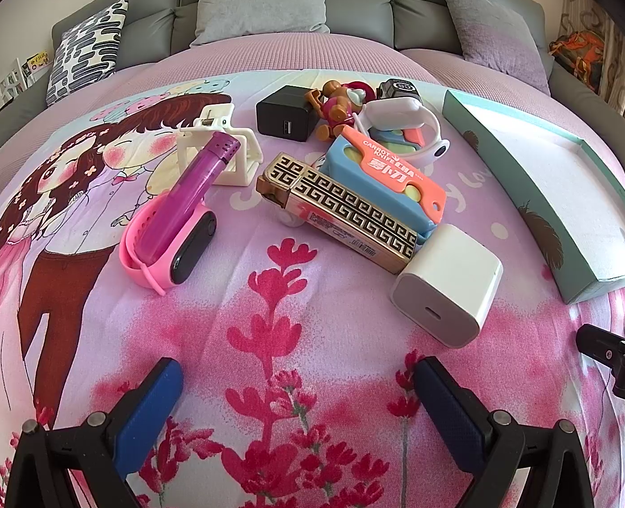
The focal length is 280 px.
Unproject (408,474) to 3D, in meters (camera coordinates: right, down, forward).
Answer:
(0.037, 0.079, 0.071)

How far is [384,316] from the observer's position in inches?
4.48

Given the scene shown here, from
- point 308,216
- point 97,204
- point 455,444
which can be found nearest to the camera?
point 455,444

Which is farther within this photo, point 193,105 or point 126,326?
point 193,105

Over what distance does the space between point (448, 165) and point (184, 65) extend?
0.546 metres

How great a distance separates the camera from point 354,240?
0.413 feet

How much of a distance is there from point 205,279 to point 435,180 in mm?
162

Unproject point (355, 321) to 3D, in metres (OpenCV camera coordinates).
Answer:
(0.018, 0.028, 0.112)

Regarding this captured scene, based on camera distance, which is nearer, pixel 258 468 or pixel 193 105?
pixel 258 468

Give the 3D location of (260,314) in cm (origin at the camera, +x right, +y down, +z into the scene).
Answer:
(-2.2, 2.5, 11.2)

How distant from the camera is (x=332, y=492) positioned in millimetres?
68

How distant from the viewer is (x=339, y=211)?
0.122m

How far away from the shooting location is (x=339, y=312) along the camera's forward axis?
114 mm

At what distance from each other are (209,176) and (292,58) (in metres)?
0.408

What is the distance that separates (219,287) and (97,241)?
0.102m

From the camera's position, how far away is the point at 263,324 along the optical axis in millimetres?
109

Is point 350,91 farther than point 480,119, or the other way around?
point 480,119

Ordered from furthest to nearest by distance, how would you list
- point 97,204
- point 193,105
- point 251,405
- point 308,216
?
point 193,105, point 97,204, point 308,216, point 251,405

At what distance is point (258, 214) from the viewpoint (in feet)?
0.493

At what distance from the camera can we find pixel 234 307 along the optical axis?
11.3 centimetres

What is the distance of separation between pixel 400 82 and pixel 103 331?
25.9cm

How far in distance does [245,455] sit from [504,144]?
1.077 ft

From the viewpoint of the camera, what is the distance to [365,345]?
0.106 meters
